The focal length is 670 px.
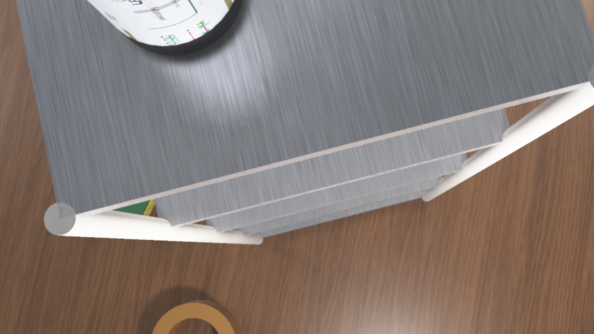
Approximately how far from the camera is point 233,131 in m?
0.289

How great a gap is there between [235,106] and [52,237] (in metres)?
0.744

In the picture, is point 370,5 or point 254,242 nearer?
point 370,5

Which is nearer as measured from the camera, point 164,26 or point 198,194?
point 164,26

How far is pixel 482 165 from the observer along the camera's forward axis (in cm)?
52.5

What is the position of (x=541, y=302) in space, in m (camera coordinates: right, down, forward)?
(0.325, 0.180, 0.890)

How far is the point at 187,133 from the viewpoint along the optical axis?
290mm

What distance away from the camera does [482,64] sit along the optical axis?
0.932 ft

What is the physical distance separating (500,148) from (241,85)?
0.742 ft

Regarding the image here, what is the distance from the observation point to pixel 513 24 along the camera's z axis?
28.5 centimetres

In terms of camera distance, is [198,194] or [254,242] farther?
[254,242]

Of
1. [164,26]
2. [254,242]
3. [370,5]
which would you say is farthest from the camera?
[254,242]

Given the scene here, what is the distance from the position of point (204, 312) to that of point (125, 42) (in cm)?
62.8

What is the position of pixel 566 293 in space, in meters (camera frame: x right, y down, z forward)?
(0.358, 0.167, 0.889)

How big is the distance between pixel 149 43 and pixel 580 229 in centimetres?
77.1

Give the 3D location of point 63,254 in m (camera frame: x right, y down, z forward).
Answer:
(-0.330, 0.123, 0.947)

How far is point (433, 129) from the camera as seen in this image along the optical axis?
44.1cm

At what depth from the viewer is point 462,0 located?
288 millimetres

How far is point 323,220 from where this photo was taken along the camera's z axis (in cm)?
91.2

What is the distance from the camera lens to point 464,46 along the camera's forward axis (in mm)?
286

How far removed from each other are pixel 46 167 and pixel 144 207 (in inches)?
6.75

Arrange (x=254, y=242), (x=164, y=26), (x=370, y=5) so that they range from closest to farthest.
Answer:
(x=164, y=26)
(x=370, y=5)
(x=254, y=242)

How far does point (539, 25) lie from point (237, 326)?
2.297 feet
